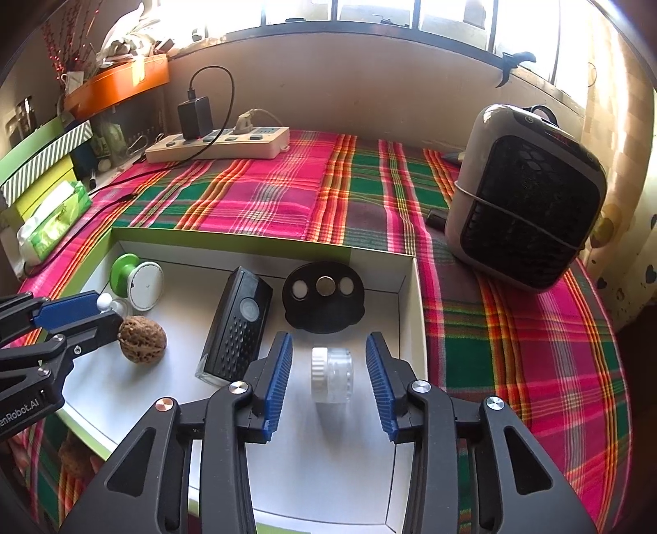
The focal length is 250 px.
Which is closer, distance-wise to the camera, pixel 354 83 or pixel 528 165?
pixel 528 165

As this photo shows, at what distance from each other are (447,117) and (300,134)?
26.0 centimetres

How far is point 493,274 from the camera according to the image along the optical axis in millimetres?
168

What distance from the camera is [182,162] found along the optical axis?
305mm

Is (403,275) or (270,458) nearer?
(270,458)

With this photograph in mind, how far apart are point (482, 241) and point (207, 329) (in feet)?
0.638

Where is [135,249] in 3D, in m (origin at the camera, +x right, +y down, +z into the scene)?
(-0.162, -0.022, 0.169)

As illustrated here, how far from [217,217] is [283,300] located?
4.96 inches

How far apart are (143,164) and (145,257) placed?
0.308 m

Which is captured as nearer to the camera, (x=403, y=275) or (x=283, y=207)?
(x=403, y=275)

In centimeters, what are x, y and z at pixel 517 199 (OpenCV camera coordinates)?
(12.4, -5.0, 12.4)

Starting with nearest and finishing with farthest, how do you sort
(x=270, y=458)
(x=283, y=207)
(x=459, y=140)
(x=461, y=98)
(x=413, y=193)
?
(x=270, y=458)
(x=283, y=207)
(x=413, y=193)
(x=461, y=98)
(x=459, y=140)

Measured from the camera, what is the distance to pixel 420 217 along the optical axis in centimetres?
22.9

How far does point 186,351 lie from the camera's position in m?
0.129

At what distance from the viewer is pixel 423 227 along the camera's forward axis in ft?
0.714

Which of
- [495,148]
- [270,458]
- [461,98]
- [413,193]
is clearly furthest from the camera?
[461,98]

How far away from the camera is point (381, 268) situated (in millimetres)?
147

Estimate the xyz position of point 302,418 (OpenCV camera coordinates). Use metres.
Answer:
(-0.012, 0.071, 0.111)

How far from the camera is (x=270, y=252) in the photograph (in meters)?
0.151

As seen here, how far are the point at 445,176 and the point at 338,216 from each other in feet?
0.641

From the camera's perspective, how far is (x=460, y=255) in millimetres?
177

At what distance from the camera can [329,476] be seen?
3.61 inches

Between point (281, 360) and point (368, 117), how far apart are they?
1.418 feet
